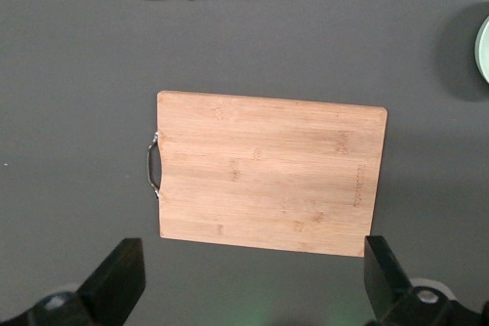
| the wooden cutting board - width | 32.1 cm |
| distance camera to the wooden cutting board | 56.4 cm |
